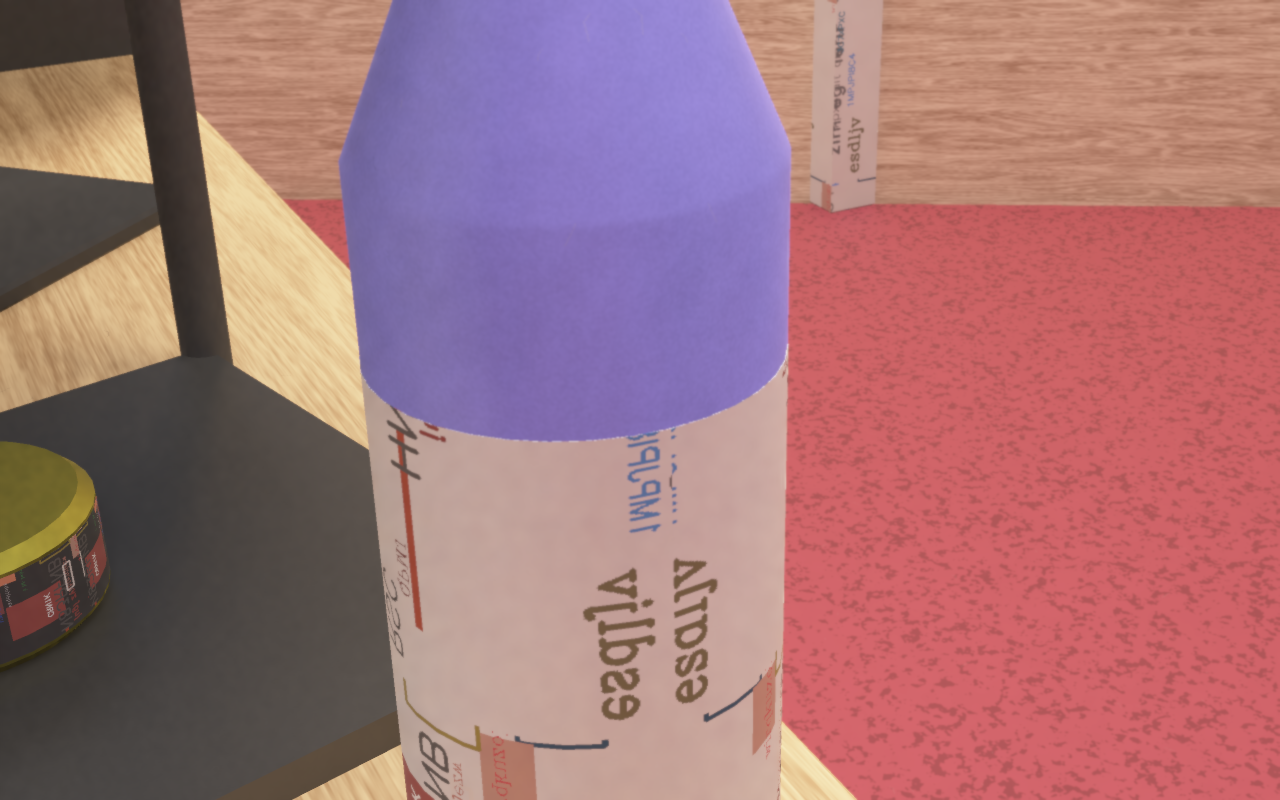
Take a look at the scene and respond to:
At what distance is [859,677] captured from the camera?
1579 mm

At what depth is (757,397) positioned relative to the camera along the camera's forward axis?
275 millimetres

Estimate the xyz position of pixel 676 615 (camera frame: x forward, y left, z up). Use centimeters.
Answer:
(27.9, -0.6, -3.7)

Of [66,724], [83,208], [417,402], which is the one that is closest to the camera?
[417,402]

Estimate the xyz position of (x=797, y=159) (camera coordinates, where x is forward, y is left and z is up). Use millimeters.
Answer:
(2763, -264, 403)

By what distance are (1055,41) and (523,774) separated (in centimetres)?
252.8

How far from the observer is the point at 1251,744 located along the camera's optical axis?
147.4 centimetres

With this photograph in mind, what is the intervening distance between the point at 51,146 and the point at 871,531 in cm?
111.3

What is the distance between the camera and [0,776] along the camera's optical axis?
1.336 ft

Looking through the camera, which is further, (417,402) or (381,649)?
(381,649)

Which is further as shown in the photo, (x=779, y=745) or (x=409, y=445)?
(x=779, y=745)

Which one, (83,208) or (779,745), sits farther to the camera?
(83,208)

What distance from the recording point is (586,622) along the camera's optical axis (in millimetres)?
275

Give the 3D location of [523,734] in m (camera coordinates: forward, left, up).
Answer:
(0.287, 0.020, -0.058)

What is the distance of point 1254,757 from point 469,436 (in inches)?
53.55

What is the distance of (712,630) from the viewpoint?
0.28 metres

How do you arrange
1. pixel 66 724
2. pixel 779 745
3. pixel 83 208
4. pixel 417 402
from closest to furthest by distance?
pixel 417 402 < pixel 779 745 < pixel 66 724 < pixel 83 208

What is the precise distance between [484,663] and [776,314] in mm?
78

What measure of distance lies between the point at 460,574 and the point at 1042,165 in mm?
2584

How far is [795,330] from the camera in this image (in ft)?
7.61

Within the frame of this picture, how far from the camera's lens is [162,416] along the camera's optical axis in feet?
1.92

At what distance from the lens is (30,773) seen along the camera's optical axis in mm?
408

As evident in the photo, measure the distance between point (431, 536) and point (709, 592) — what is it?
0.05m
